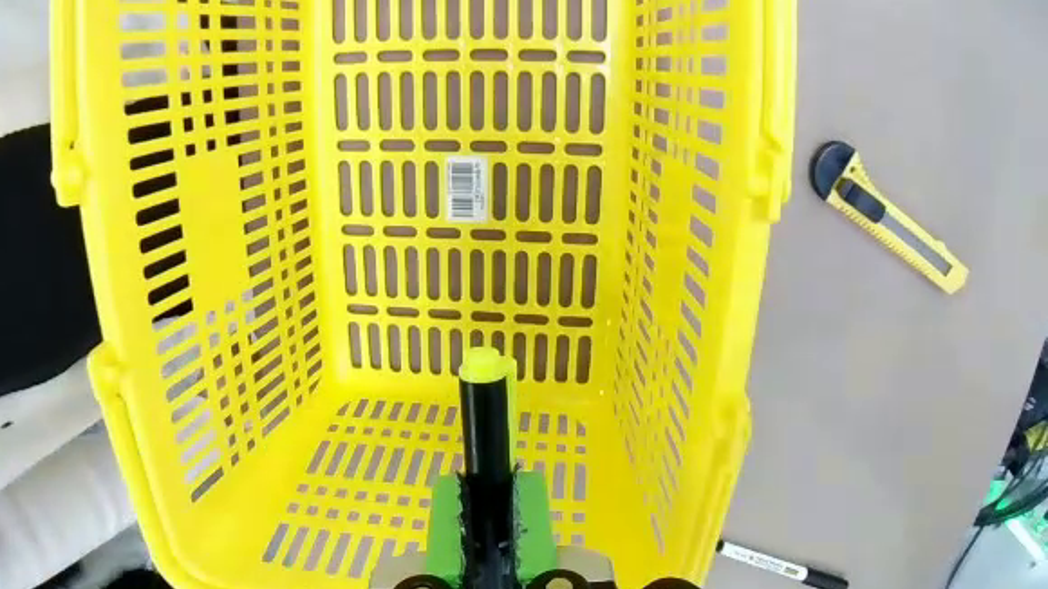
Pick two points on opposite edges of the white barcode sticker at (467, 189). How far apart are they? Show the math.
True span ≈ 3.9 cm
Opposite edges: (467, 156), (467, 221)
Span in pixels = 221 - 156 = 65 px
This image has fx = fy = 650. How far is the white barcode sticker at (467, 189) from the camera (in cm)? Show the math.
Depth = focal length * true span / span in pixels = 650 * 3.9 / 65 = 39.0 cm
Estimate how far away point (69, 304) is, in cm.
33.9
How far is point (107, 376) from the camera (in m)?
0.246
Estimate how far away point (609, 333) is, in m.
0.399
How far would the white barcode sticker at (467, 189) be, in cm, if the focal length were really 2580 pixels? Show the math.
Depth = focal length * true span / span in pixels = 2580 * 3.9 / 65 = 154.8 cm
